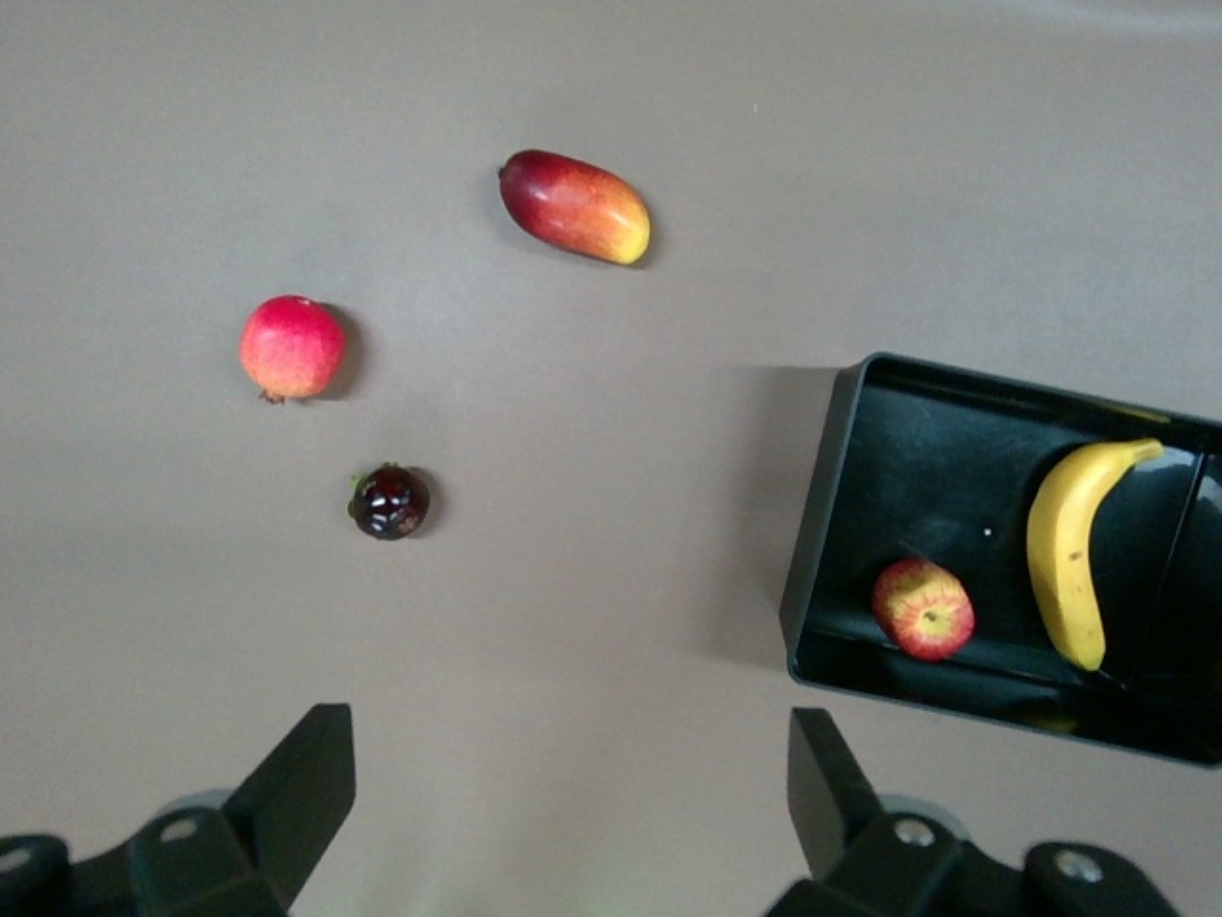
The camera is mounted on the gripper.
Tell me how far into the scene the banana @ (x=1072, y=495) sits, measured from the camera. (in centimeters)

56.6 cm

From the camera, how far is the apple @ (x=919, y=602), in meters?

0.556 m

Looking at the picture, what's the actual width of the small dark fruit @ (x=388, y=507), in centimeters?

5.8 cm

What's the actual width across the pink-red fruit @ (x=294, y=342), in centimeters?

7.6 cm

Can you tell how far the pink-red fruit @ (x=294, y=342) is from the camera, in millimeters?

554 mm

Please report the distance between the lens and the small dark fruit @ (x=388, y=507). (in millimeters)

584 mm

